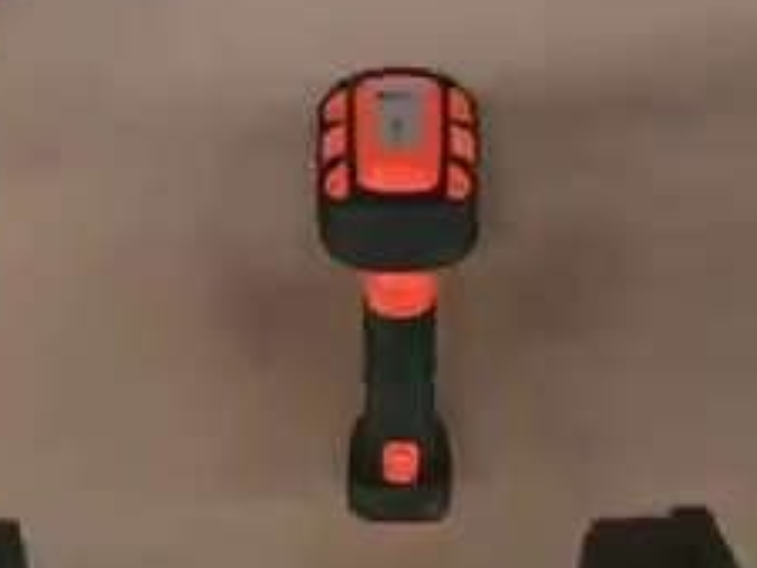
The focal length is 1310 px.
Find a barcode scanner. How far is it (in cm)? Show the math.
Location: (395, 129)
Opposite edges: (397, 68), (397, 519)
Size in the image = 519 - 68 = 451 px
Actual size ~ 20.1 cm
Depth = focal length * actual size / size in the image = 1310 * 20.1 / 451 = 58.4 cm
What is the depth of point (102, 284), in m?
0.630
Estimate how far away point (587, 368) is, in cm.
63.9
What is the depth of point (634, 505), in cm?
65.5
